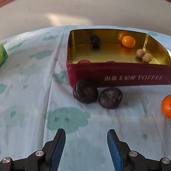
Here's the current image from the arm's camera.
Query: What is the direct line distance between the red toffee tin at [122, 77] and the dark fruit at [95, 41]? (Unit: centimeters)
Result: 15.8cm
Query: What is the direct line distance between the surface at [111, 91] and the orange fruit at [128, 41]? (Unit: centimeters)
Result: 20.4cm
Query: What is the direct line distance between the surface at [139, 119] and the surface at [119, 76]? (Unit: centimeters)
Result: 7.6cm
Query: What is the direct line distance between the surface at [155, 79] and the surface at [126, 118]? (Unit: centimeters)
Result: 10.6cm
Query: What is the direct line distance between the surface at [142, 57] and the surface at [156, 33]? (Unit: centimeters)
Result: 35.6cm
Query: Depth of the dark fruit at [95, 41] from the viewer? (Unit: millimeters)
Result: 300mm
